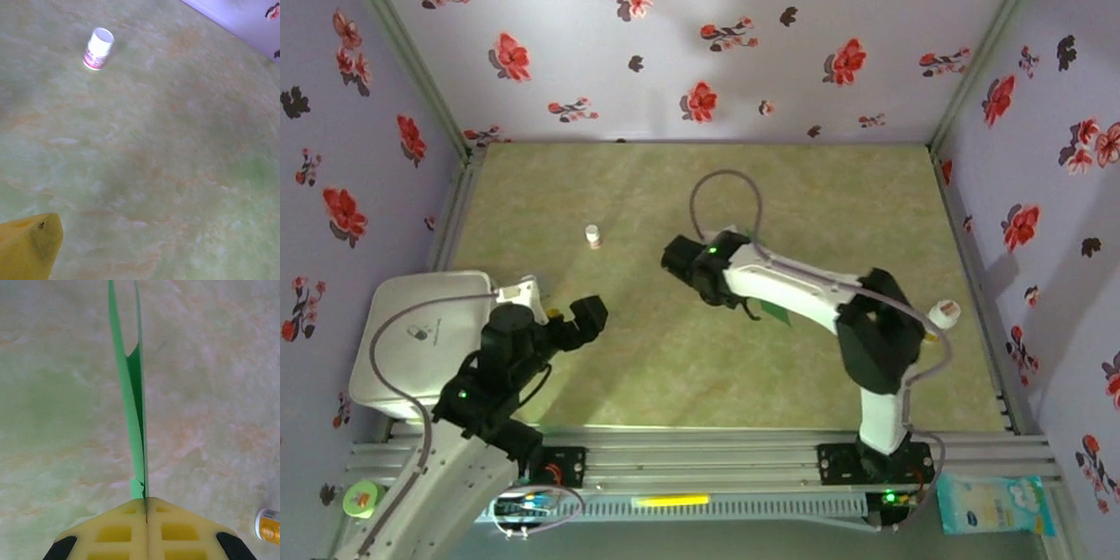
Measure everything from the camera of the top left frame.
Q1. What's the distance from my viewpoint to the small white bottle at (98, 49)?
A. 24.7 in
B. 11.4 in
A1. B.

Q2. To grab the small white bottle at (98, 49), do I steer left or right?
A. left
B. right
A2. A.

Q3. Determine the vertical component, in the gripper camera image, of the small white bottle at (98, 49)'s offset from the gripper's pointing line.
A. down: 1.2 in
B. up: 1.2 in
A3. B.

